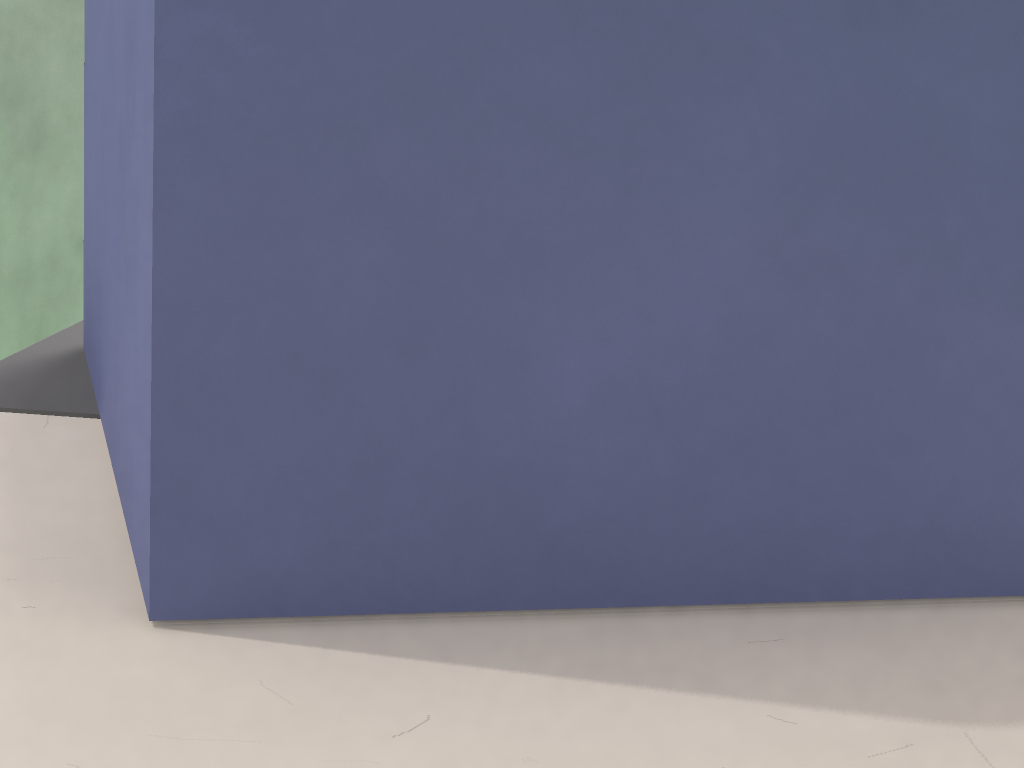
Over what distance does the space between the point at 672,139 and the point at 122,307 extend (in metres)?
0.188

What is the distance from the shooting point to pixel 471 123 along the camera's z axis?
1.886 ft

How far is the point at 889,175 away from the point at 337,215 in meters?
0.146

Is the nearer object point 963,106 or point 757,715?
point 757,715

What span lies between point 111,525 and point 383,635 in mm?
129

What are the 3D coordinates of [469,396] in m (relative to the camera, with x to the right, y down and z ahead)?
(-0.011, 0.003, 0.589)

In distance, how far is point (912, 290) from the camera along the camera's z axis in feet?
2.003

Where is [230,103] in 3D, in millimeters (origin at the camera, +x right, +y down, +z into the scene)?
(-69, -68, 561)

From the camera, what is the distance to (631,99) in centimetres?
58.3

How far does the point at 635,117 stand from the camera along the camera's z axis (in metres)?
0.584

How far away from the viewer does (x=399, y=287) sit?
579 mm

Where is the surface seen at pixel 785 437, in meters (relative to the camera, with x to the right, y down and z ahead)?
(0.073, 0.014, 0.611)

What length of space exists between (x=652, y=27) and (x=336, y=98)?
8.2 cm

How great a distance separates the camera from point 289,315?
574mm

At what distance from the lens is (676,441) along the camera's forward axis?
1.982 feet

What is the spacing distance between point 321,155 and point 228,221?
2.8 centimetres

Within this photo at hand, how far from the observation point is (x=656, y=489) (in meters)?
0.605

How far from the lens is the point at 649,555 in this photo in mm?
609

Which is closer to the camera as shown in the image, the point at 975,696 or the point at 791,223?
the point at 975,696

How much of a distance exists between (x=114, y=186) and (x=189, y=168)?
0.166 m

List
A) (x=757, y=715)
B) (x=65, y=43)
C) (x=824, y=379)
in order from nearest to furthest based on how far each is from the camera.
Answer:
(x=757, y=715) < (x=824, y=379) < (x=65, y=43)

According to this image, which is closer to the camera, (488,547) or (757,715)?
(757,715)

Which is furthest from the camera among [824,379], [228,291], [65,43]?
[65,43]
